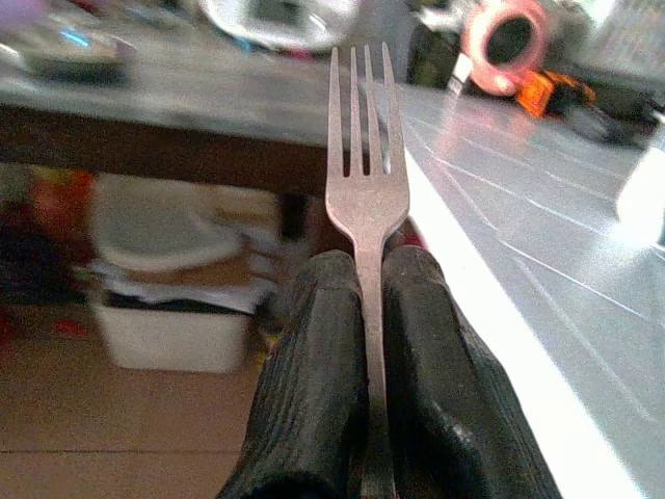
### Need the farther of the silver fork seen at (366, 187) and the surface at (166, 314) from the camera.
the surface at (166, 314)

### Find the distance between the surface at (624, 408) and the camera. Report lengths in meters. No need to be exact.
roughly 0.17 m

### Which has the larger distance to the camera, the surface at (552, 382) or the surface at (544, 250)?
the surface at (544, 250)

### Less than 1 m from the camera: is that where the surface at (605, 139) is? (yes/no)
yes

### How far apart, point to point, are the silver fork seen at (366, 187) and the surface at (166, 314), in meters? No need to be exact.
roughly 0.82 m

